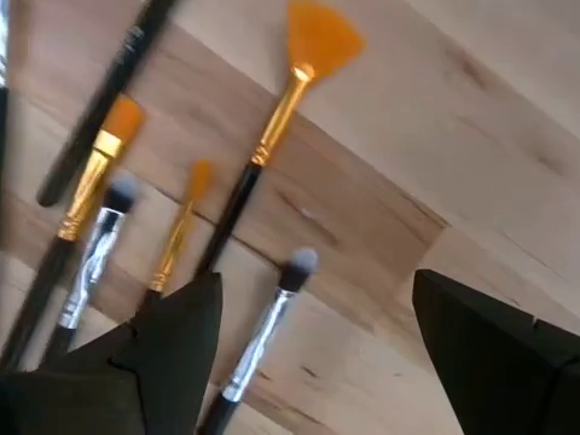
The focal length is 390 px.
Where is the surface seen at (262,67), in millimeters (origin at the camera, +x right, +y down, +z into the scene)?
(-8, -44, 115)

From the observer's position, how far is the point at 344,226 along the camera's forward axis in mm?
123

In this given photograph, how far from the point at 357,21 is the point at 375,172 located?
0.146ft

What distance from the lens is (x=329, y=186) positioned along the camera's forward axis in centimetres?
12.1

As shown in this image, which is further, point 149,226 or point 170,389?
point 149,226

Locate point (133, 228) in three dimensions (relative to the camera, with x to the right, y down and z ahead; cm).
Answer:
(-4.9, 0.4, 12.1)

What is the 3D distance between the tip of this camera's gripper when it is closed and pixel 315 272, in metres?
0.015

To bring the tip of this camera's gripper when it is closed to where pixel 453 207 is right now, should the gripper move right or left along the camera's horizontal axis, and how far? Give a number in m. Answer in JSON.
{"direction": "right", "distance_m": 0.041}

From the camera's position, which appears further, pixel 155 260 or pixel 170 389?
pixel 155 260

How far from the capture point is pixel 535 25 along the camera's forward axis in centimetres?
11.5

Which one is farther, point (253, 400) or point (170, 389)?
point (253, 400)

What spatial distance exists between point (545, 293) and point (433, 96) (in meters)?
0.074

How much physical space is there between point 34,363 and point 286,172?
104 millimetres

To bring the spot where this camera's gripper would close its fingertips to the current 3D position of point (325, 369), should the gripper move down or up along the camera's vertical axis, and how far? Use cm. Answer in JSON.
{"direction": "down", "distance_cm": 3.2}

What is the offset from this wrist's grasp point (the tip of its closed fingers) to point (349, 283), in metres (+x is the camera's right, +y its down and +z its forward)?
(0.009, 0.002, 0.016)

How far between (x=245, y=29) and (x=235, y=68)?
11 millimetres

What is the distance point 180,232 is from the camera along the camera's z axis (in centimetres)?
12.0

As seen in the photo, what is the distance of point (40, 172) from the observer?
11.8 cm

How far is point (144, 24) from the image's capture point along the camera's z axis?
0.365 ft

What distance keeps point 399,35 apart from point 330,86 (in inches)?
0.98

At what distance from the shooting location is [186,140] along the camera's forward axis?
0.118 metres

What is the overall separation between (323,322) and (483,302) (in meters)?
0.056

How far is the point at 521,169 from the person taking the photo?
0.121m

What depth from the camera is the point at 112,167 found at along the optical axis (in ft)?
0.387

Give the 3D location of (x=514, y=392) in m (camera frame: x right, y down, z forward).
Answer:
(0.039, 0.030, 0.067)
